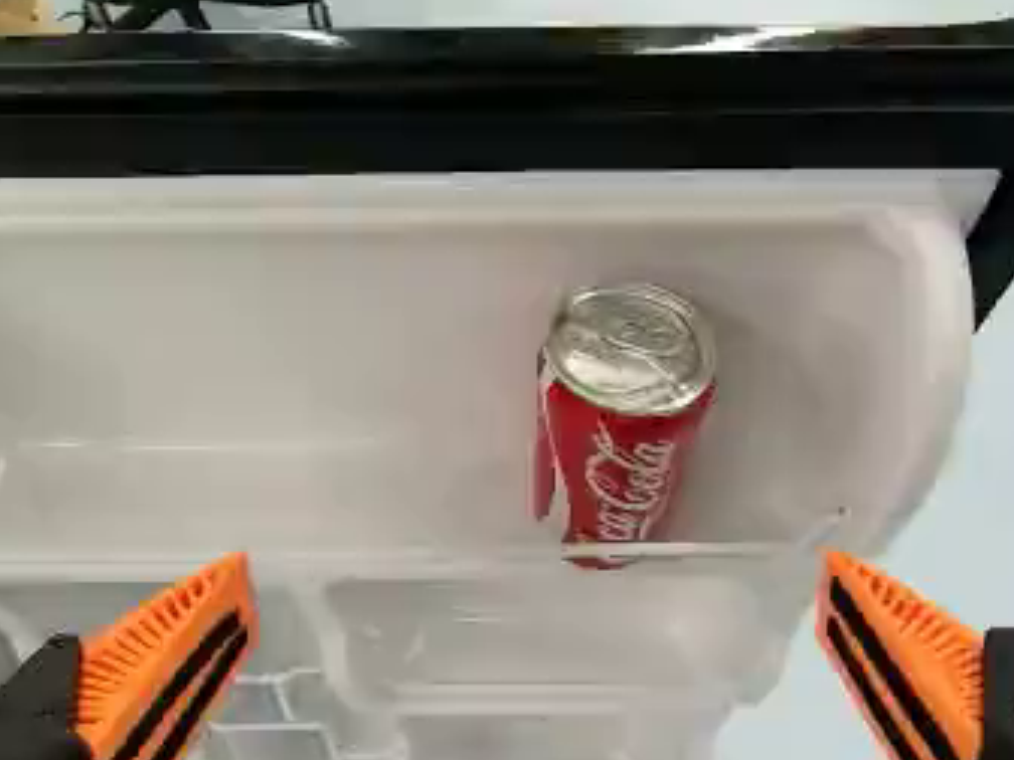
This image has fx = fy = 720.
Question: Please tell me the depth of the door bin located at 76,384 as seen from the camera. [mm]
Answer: It's 283mm away.

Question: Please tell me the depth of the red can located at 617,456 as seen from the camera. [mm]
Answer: It's 219mm away.

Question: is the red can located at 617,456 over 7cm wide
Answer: no

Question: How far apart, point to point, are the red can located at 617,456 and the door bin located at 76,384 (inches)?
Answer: About 8.5in apart.

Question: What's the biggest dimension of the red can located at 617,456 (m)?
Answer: It comes to about 0.089m.

